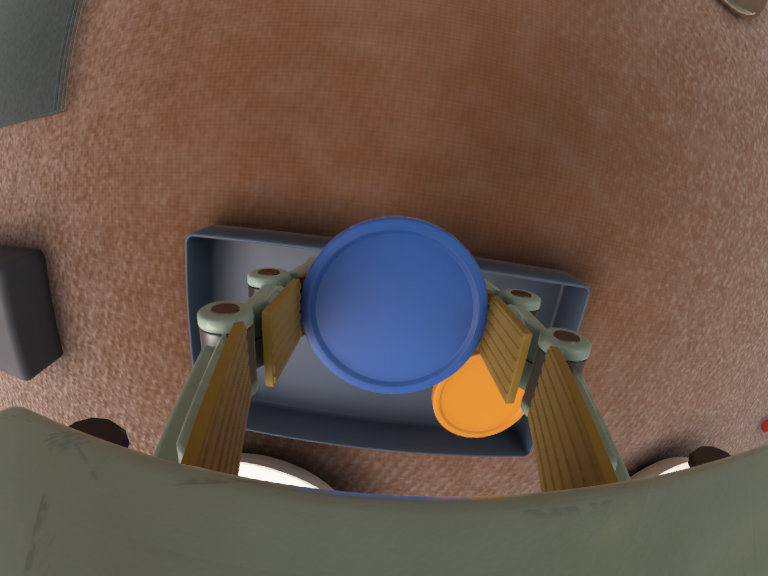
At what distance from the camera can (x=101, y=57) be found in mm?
267

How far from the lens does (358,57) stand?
283 millimetres

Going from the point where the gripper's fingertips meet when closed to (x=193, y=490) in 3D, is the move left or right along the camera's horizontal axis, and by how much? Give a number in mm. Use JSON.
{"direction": "left", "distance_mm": 22}

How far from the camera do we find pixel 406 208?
326mm

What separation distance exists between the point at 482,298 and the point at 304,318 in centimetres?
8.3

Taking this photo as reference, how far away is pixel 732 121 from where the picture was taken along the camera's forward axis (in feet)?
0.918

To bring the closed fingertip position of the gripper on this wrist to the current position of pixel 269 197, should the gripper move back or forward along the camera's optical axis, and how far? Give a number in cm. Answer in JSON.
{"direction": "forward", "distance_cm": 12.3}

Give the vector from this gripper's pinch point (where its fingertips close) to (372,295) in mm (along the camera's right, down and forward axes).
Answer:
(-10, -4, -31)

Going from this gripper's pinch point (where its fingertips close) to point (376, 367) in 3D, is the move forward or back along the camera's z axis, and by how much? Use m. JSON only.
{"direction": "back", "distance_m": 0.020}

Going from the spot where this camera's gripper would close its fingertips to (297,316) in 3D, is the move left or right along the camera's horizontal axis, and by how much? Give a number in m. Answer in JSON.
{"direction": "left", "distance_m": 0.045}

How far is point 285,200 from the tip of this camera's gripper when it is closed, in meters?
0.179

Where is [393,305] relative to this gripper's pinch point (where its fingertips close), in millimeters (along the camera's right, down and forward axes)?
(-1, 1, -30)

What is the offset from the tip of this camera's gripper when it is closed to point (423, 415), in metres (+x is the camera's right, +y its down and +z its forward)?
(0.039, 0.134, 0.193)

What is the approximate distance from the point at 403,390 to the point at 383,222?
8.4 centimetres

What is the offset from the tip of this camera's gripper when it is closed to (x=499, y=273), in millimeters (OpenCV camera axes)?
(89, -19, 93)

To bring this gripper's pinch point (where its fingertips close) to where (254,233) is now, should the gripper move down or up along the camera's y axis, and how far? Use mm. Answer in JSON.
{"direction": "up", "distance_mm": 54}

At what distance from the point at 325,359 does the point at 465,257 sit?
0.082 m

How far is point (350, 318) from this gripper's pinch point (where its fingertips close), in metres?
0.035

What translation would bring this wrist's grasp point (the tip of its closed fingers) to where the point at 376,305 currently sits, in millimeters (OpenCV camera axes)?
(-8, 1, -30)

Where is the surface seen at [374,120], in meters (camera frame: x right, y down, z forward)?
(-0.008, -0.146, 0.302)
